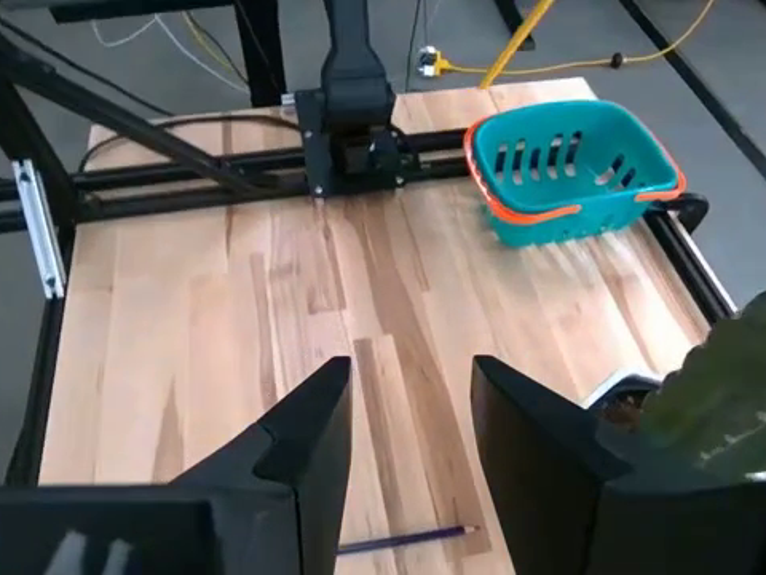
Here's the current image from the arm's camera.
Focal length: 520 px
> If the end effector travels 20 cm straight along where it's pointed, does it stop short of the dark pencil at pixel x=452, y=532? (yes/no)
Yes.
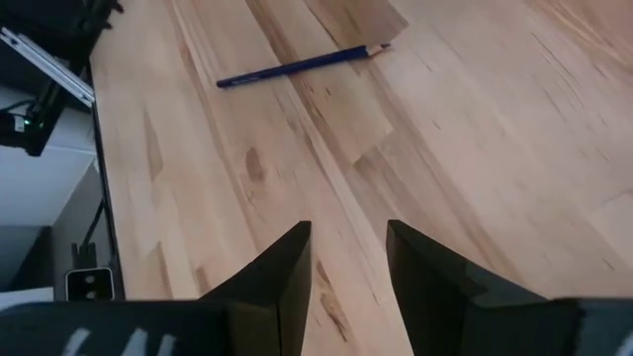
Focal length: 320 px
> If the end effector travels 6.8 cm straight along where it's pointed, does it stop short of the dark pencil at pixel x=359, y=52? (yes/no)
Yes.
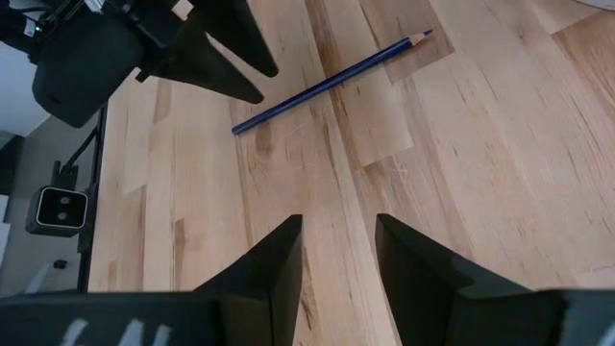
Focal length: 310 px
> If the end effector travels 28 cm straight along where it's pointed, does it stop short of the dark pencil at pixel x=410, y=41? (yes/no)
No.
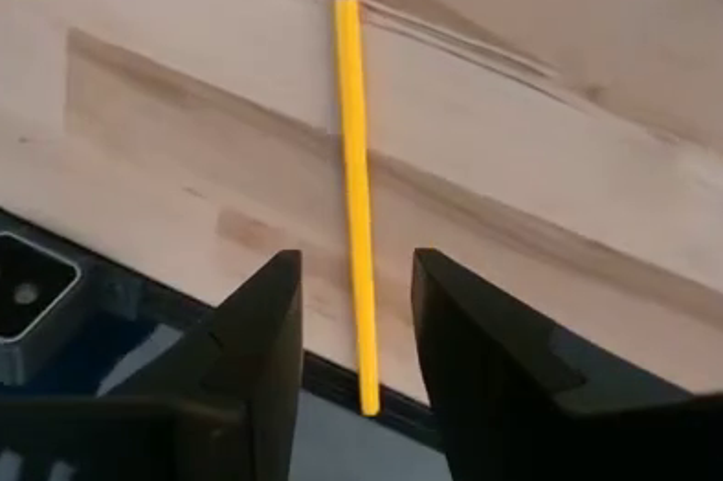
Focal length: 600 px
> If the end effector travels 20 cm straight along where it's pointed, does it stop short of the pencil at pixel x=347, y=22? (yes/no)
No.
